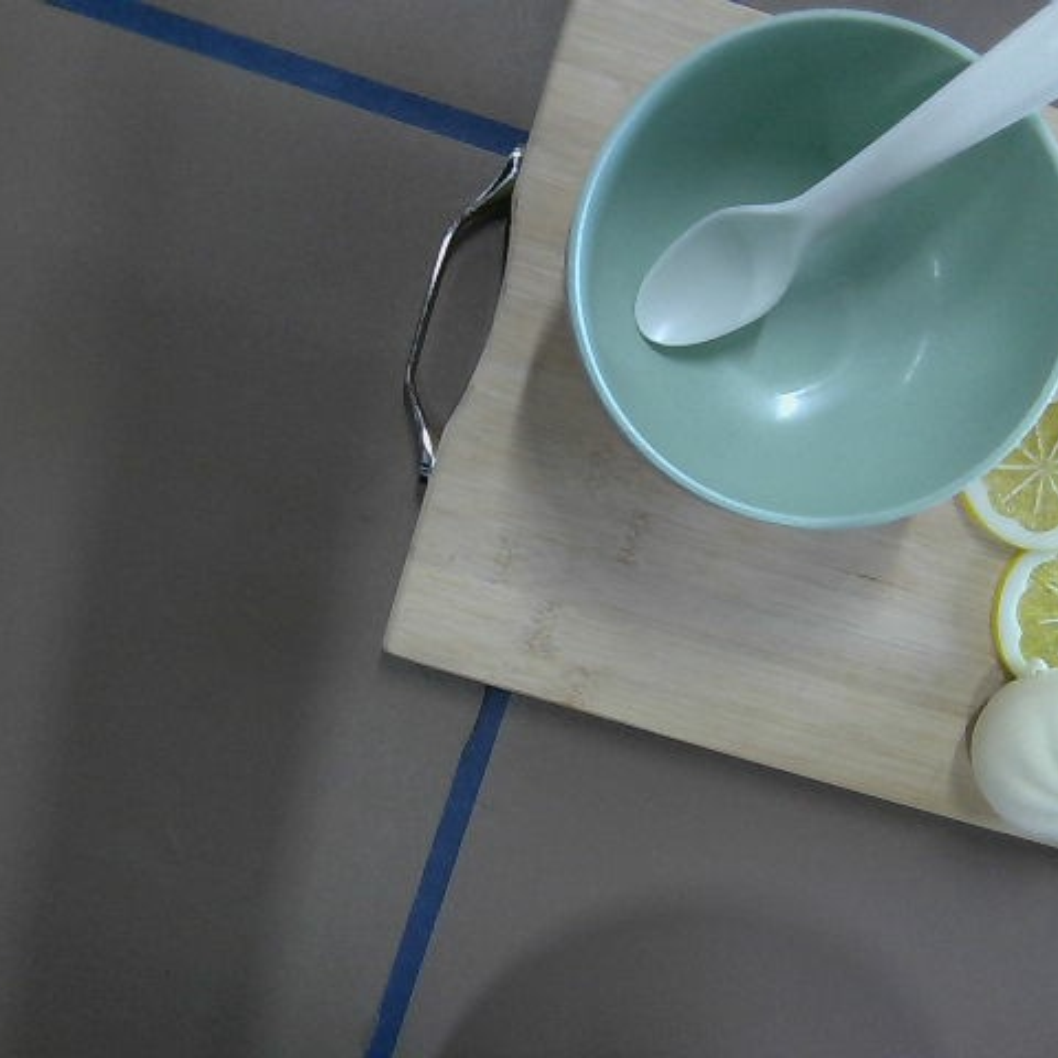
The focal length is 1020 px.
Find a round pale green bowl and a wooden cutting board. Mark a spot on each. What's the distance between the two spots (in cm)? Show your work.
Round pale green bowl: pixel (913, 353), depth: about 31.2 cm
Wooden cutting board: pixel (576, 583), depth: about 34.7 cm
Gap across the image: about 12.5 cm
Depth gap = 34.7 - 31.2 = 3.5 cm
Distance = sqrt(gap across the image^2 + depth gap^2) = sqrt(12.5^2 + 3.5^2) = 13.0 cm
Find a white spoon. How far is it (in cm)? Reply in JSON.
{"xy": [728, 270], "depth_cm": 30.6}
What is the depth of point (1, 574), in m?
0.35
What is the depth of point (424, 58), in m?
0.34
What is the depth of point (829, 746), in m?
0.36
